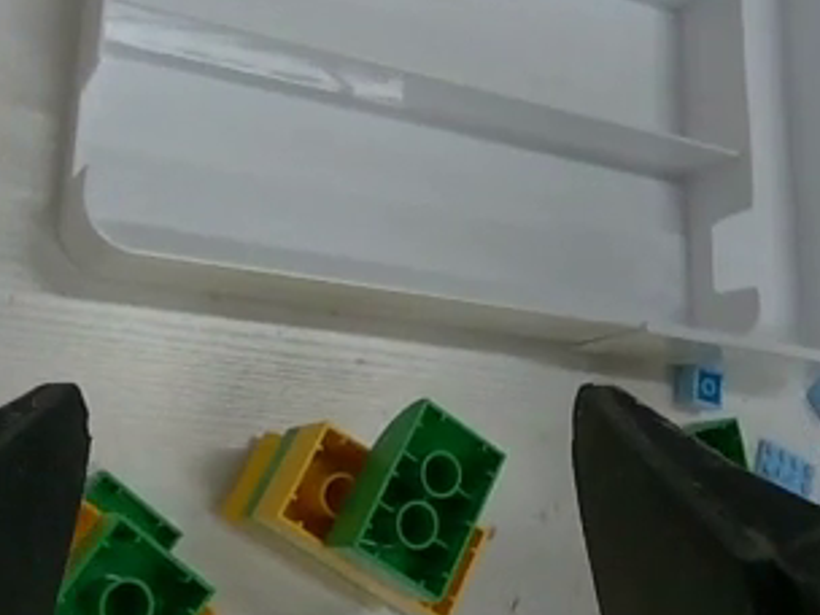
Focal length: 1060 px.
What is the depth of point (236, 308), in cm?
35.0
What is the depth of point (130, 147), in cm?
34.1
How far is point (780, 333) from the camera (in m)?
0.470
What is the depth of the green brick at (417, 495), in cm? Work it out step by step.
True size ≈ 3.6 cm
Edge pixels: (364, 469), (475, 525)
Size in pixels = √((475 - 364)² + (525 - 469)²) = 124 px
Distance = focal length · true size / size in pixels = 1060 · 3.6 / 124 = 30.8 cm
